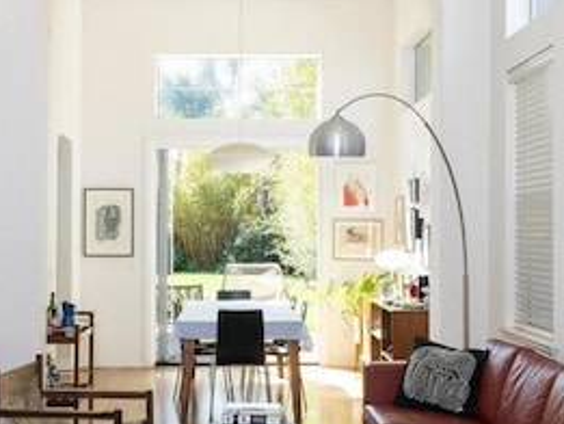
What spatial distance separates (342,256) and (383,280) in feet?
2.25

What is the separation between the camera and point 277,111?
9588 millimetres

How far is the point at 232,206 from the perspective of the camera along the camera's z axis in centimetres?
1074

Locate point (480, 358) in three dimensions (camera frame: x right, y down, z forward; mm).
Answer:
(1108, 815, 5086)

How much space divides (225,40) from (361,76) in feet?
4.89

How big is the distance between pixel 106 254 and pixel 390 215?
299cm

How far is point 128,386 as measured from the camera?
8.37 m

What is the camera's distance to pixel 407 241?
881 cm

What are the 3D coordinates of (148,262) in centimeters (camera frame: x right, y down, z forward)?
(-141, 53, 944)

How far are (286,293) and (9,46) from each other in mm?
5065

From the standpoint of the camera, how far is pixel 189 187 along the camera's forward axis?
10.7 meters

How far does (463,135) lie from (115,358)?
4.93 meters

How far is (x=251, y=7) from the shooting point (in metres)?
9.58

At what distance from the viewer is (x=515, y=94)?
18.3 ft

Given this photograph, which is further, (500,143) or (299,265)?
(299,265)

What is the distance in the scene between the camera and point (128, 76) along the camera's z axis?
9519 millimetres

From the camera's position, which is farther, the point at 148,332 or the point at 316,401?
the point at 148,332

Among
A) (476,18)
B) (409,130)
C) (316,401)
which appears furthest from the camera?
(409,130)

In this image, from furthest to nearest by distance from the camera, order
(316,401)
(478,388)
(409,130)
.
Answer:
(409,130)
(316,401)
(478,388)

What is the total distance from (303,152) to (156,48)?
1.93 m

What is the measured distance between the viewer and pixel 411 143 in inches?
346

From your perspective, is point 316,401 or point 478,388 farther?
point 316,401

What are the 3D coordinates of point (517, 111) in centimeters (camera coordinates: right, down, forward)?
(143, -61, 556)
